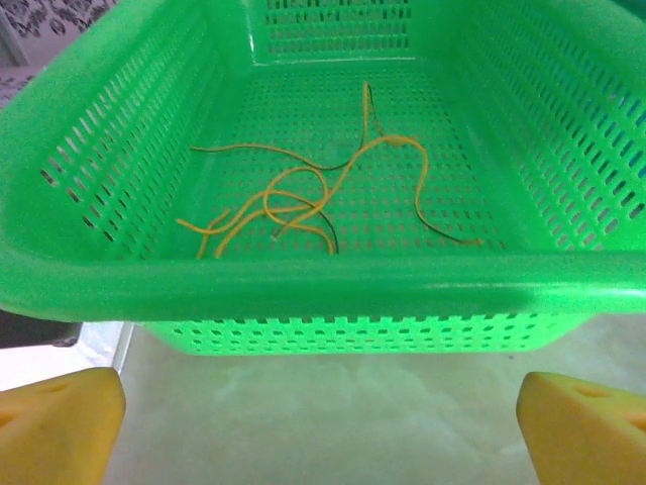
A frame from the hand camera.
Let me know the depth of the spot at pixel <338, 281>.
About 3.8 inches
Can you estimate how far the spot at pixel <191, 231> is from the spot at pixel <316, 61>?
About 9.3 inches
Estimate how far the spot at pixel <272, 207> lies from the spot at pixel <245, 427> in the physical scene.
About 5.0 inches
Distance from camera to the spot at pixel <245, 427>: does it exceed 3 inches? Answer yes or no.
Yes
